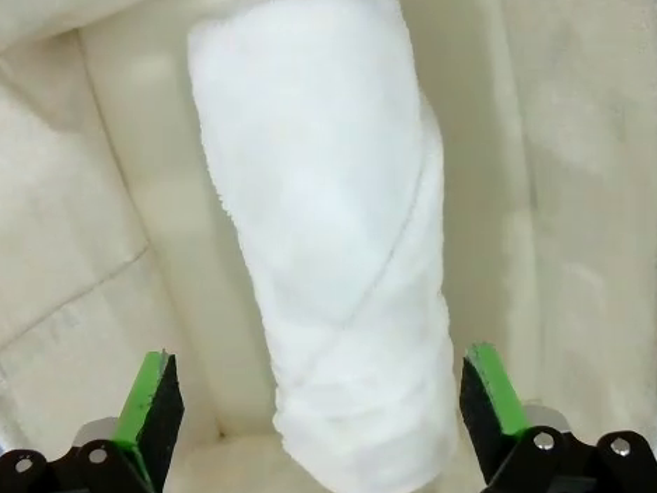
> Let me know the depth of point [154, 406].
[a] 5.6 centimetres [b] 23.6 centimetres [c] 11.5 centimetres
[c]
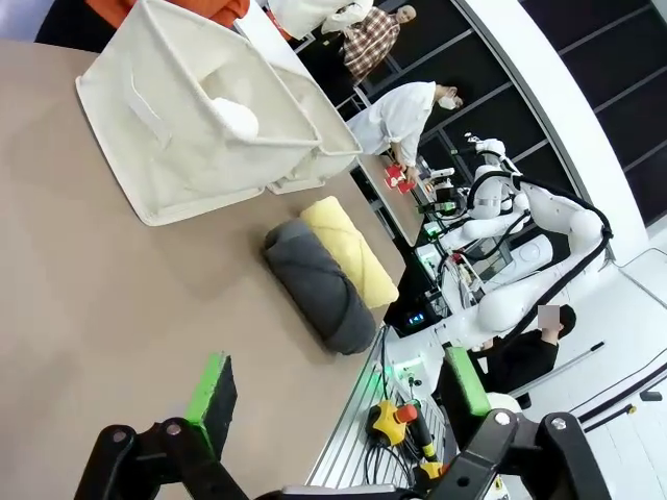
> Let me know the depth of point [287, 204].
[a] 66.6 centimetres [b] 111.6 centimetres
[a]
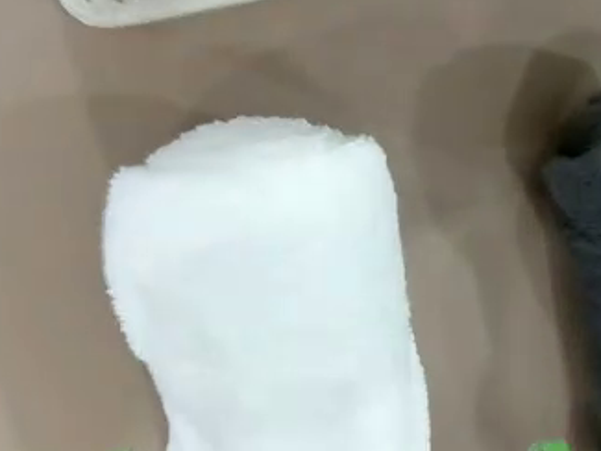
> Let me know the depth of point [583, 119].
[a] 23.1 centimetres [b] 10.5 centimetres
[a]
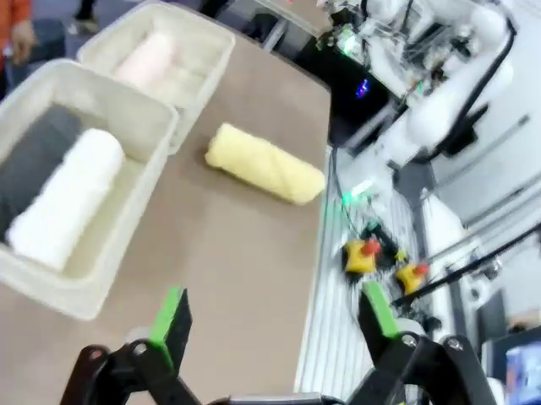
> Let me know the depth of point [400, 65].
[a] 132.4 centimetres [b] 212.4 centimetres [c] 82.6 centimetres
[b]
